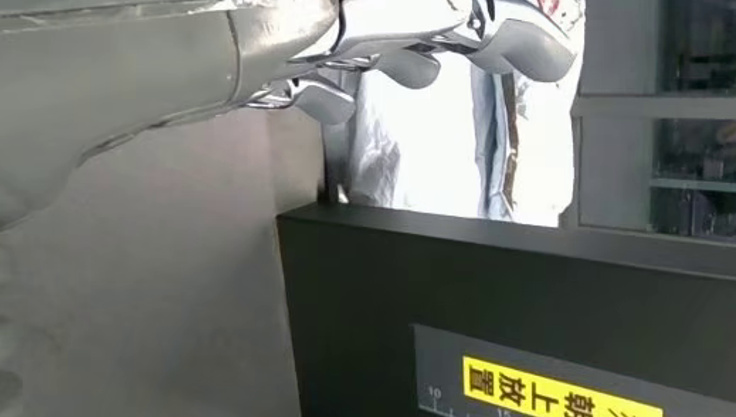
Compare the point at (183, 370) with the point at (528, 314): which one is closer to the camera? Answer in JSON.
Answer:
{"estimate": "point at (528, 314)"}
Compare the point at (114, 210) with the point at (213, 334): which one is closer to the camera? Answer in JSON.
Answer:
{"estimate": "point at (114, 210)"}
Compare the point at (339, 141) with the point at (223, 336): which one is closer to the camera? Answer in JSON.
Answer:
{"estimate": "point at (223, 336)"}
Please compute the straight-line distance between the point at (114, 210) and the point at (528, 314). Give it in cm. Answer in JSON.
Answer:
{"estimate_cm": 19.3}
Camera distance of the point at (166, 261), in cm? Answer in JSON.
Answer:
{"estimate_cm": 31.0}
